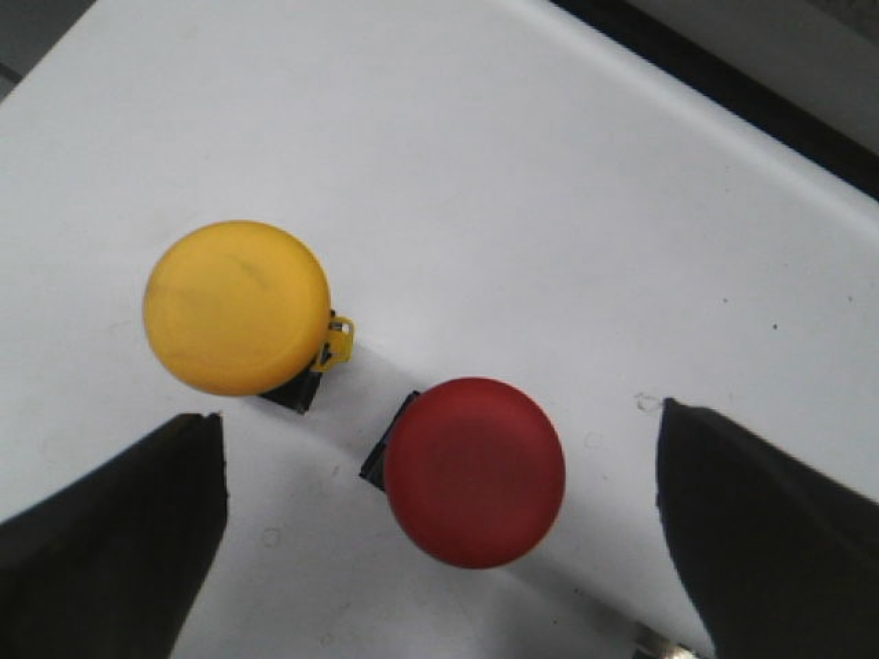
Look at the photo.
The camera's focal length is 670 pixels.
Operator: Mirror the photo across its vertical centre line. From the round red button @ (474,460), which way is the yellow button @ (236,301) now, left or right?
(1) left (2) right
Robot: 2
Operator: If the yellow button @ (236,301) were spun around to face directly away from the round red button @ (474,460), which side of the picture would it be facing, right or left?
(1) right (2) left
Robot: 2
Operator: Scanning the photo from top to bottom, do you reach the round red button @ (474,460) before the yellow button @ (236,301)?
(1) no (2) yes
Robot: 1
